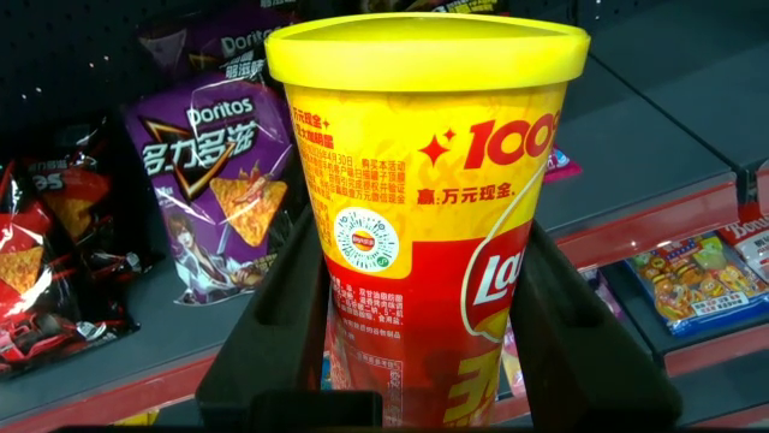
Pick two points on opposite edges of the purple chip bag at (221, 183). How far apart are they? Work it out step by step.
Real size: about 13.0 cm
Opposite edges: (158, 202), (283, 166)
Size in pixels = sqrt((283 - 158)^2 + (202 - 166)^2) = 130 px
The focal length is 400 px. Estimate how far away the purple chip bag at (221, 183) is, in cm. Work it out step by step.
Distance = focal length * real size / size in pixels = 400 * 13.0 / 130 = 40.0 cm
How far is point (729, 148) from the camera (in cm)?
34.2
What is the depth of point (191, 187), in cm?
38.8
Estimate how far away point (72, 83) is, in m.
0.491
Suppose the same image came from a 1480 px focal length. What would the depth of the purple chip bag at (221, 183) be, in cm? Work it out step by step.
Distance = focal length * real size / size in pixels = 1480 * 13.0 / 130 = 148.0 cm
